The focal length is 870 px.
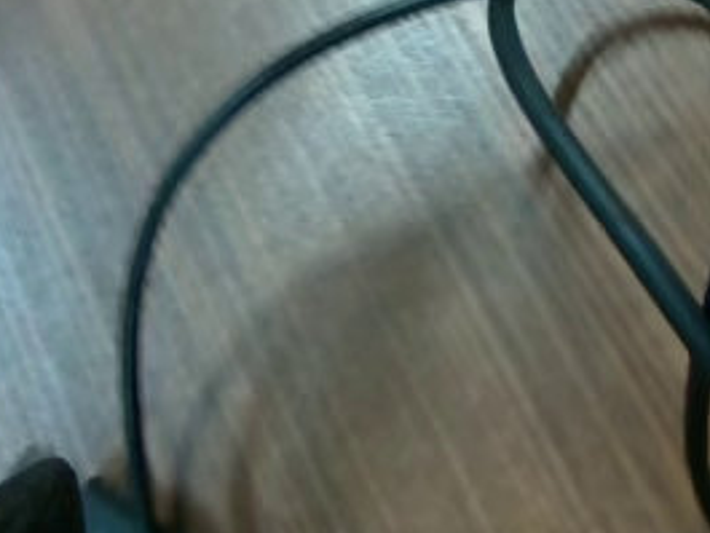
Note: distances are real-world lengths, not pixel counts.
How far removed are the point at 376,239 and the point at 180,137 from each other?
0.047 m

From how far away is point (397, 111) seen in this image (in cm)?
17.0

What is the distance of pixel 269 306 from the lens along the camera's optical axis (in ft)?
0.554

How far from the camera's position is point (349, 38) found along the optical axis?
17.5cm

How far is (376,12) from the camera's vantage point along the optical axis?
0.573 feet

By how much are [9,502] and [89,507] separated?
90 millimetres

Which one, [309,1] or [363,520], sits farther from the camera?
[309,1]

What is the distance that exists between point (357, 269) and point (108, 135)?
0.061 metres

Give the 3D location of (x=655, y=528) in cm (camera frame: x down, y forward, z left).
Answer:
(4.4, 14.6, -5.0)

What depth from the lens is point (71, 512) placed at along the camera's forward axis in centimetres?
9.8

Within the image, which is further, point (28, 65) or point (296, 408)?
point (28, 65)

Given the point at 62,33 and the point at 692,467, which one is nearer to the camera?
the point at 692,467

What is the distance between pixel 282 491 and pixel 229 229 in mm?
51

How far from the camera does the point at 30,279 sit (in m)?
0.182

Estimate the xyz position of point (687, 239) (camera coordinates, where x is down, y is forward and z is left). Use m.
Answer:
(-0.005, 0.153, -0.060)

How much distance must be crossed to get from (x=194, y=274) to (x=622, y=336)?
0.270ft

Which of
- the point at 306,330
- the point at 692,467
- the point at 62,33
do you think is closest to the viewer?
the point at 692,467

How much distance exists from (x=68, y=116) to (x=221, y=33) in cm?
3.7

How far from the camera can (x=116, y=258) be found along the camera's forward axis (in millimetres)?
178

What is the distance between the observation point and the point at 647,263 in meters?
0.153

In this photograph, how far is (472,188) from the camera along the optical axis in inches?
6.43

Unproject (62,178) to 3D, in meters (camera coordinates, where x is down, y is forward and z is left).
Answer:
(-0.019, 0.184, 0.060)

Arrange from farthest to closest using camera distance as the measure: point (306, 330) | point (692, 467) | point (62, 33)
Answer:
point (62, 33), point (306, 330), point (692, 467)
